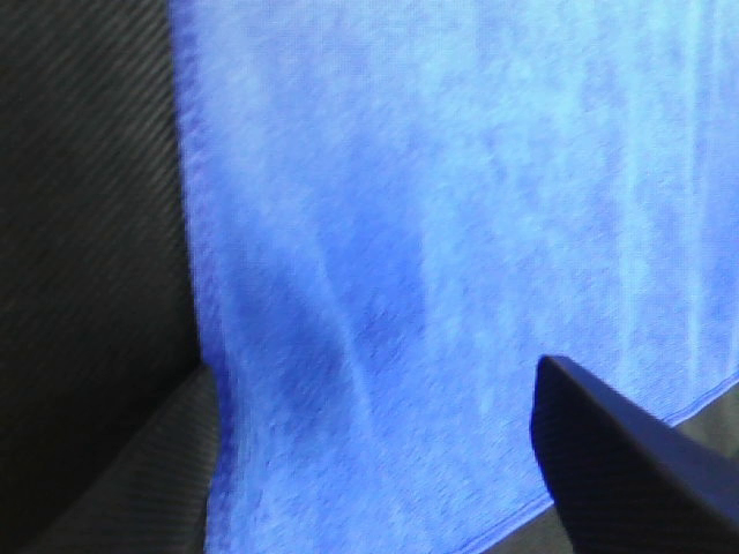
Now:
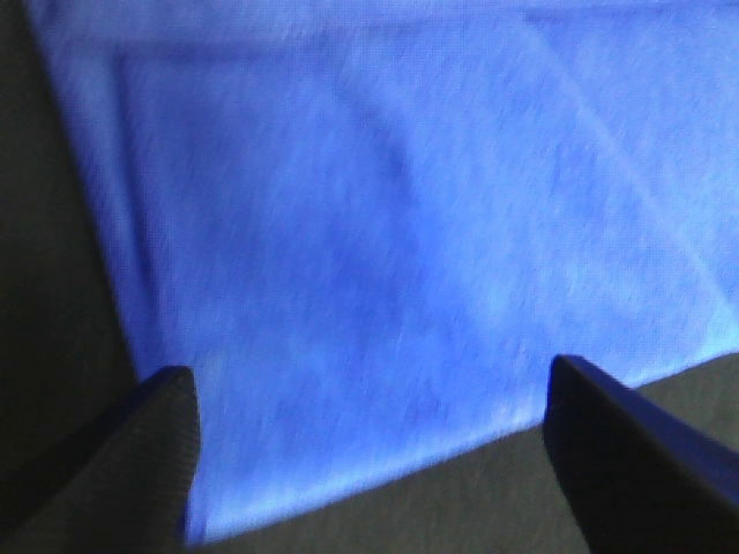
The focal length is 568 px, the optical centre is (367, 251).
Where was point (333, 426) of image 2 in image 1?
out of view
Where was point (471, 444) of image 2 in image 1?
out of view
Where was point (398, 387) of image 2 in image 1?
out of view
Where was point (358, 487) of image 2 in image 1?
out of view
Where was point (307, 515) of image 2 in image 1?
out of view
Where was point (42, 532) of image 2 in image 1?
on the gripper
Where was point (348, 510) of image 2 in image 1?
out of view
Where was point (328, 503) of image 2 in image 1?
out of view
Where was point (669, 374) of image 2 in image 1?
out of view
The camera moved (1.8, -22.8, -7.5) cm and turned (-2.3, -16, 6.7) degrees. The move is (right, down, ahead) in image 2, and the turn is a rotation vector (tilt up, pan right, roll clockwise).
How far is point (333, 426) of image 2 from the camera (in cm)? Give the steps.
Same point in image 1: out of view, so can't triangulate
Depth ≈ 19.2 cm
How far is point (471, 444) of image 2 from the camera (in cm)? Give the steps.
Same point in image 1: out of view, so can't triangulate
Depth ≈ 21.5 cm
